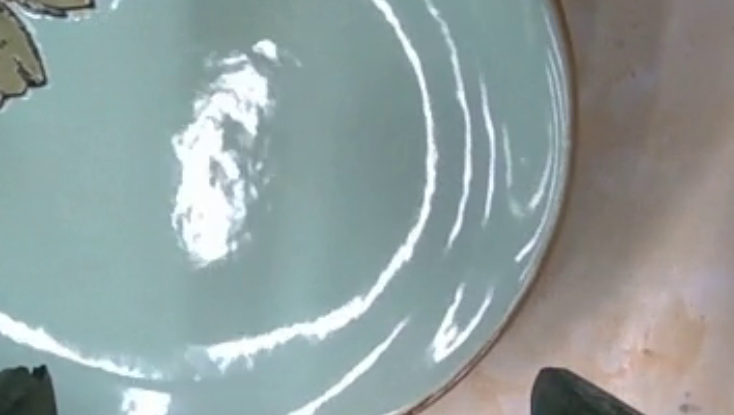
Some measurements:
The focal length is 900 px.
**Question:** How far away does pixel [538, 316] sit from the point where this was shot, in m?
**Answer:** 0.246 meters

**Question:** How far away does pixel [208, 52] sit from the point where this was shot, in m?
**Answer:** 0.201 meters

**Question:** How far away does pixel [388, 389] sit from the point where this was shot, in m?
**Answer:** 0.231 meters

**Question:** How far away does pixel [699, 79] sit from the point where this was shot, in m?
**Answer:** 0.224 meters

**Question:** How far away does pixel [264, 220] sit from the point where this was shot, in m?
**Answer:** 0.213 meters

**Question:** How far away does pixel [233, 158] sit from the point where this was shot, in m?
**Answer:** 0.210 meters

